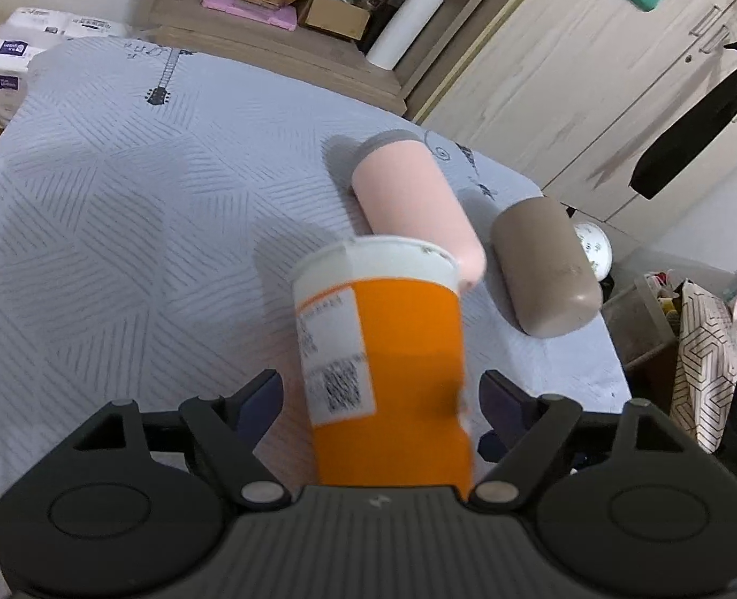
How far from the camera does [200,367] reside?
0.558 feet

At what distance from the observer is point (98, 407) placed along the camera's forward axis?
135 millimetres

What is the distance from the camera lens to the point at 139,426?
78 millimetres

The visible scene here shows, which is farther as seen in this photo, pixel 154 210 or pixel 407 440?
pixel 154 210

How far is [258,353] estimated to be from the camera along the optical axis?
7.46 inches

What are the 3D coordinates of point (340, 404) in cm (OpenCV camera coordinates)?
(-1.0, 3.8, 14.1)

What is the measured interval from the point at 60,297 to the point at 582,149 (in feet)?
3.009

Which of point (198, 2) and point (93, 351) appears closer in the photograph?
point (93, 351)

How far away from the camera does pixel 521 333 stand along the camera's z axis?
0.315 metres

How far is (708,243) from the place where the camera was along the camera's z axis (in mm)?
997

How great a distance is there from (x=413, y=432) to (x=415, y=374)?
0.021 m

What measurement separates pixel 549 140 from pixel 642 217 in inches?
24.77

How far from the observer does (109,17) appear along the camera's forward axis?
60.1 cm

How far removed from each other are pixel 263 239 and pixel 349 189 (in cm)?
9.0

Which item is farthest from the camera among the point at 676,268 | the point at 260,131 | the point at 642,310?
the point at 676,268

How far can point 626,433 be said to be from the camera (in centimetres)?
7.3

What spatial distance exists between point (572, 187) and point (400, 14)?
57.8 centimetres

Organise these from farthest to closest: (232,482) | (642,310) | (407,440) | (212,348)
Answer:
(642,310), (212,348), (407,440), (232,482)

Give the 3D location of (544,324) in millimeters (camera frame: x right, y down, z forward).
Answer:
(137, 21, 291)

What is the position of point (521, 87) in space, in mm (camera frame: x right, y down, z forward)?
(267, -370, 592)

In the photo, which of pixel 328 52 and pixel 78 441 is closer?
pixel 78 441

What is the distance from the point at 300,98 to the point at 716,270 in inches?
55.23

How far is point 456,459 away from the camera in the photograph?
13.8 cm
